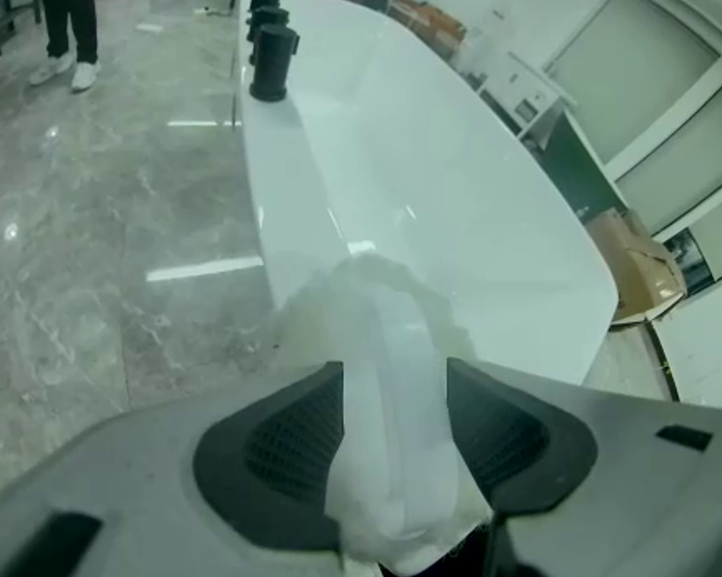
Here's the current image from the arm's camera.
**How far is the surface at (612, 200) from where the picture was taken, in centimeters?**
166.1 cm

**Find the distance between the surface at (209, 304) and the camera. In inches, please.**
26.9 in

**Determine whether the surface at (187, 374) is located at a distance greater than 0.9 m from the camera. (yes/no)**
No

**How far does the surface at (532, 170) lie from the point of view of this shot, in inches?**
22.0 in

